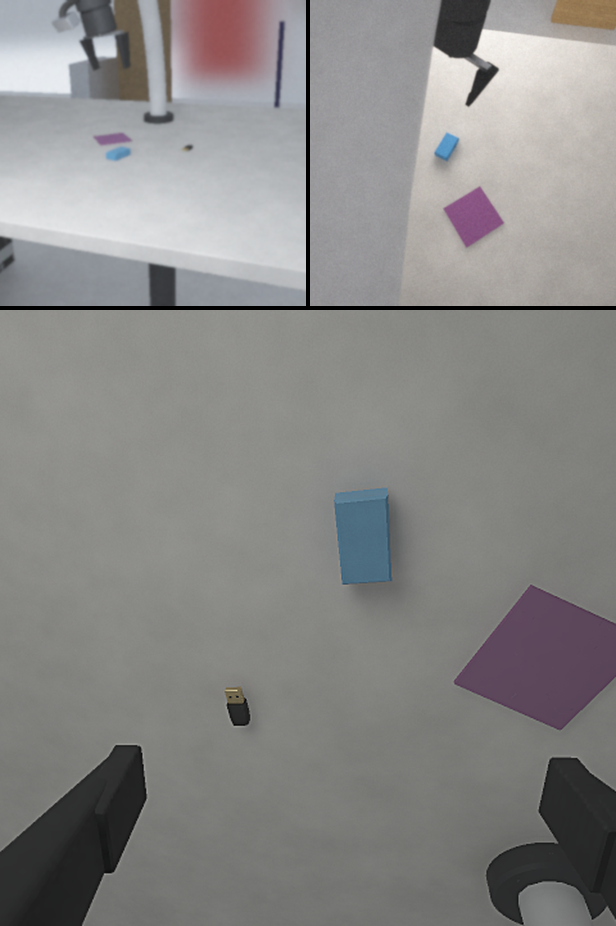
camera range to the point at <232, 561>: 12.2 inches
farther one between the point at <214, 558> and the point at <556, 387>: The point at <214, 558>
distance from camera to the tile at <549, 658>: 12.6 inches
